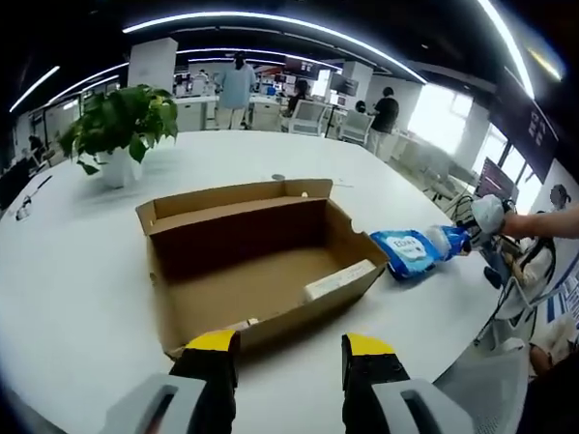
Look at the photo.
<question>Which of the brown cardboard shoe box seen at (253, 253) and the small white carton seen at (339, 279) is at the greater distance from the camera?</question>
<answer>the brown cardboard shoe box</answer>
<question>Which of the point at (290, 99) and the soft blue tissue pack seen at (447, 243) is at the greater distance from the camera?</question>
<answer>the point at (290, 99)</answer>
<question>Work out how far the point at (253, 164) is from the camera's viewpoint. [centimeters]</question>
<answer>63 cm</answer>
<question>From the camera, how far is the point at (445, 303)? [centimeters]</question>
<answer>31 cm</answer>
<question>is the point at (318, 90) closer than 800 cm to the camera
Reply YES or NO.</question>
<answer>YES</answer>
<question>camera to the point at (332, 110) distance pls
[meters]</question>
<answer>3.28 m</answer>
